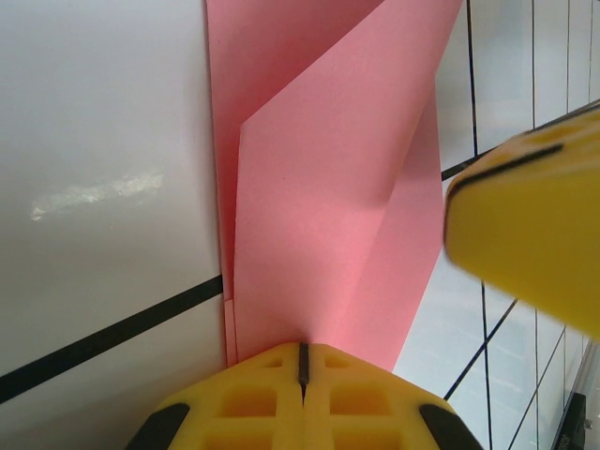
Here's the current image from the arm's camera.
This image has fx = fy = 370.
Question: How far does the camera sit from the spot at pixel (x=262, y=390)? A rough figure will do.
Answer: 0.07 meters

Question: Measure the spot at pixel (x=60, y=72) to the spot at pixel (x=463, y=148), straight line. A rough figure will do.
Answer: 0.15 meters

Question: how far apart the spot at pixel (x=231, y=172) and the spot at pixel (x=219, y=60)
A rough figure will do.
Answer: 0.02 meters

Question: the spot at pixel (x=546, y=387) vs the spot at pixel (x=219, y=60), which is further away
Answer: the spot at pixel (x=546, y=387)

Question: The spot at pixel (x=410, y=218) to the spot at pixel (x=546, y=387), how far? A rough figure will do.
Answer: 0.29 meters

